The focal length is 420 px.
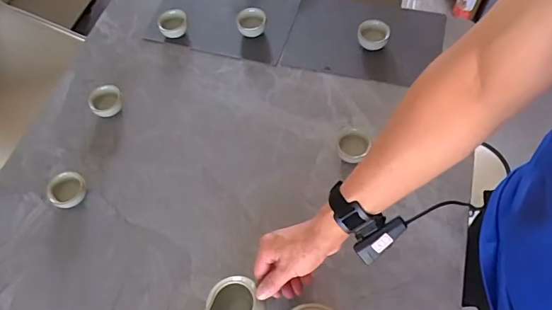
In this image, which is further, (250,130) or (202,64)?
(202,64)

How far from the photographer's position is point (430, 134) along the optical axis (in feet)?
1.374

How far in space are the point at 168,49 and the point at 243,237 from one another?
41.6 centimetres

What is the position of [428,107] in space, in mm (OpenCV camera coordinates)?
(148, -46, 409)

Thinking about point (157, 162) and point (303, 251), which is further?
point (157, 162)

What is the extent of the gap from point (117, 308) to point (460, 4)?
68.74 inches

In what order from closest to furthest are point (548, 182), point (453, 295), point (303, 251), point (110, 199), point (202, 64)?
point (548, 182)
point (303, 251)
point (453, 295)
point (110, 199)
point (202, 64)

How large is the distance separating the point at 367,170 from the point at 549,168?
0.599ft

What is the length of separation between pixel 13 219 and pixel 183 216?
283 millimetres

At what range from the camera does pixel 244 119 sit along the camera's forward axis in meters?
0.757

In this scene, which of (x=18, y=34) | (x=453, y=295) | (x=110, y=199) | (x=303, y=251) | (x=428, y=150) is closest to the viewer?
(x=428, y=150)

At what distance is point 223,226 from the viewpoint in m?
0.673

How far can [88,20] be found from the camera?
6.115 feet

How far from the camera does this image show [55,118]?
30.50 inches

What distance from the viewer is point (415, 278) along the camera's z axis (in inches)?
24.19

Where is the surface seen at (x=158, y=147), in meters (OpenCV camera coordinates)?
(-0.208, -0.013, 0.744)

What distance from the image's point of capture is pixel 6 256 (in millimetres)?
667

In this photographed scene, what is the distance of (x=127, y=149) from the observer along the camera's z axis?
2.439 ft

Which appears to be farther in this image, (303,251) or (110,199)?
(110,199)

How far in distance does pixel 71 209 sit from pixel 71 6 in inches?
54.63

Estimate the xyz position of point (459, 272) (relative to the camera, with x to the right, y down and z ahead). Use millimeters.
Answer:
(267, 171, 612)

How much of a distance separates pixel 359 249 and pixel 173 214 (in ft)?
1.041

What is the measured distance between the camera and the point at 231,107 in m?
0.774
